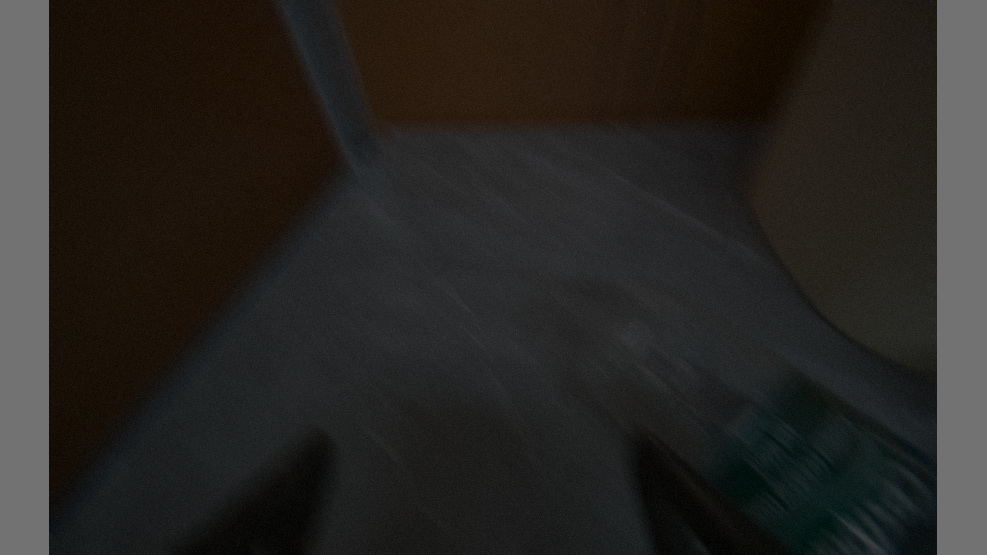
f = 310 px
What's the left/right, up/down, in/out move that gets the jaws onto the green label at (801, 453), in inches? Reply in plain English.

It needs 3.9 inches right, 0.1 inches down and 0.0 inches forward.

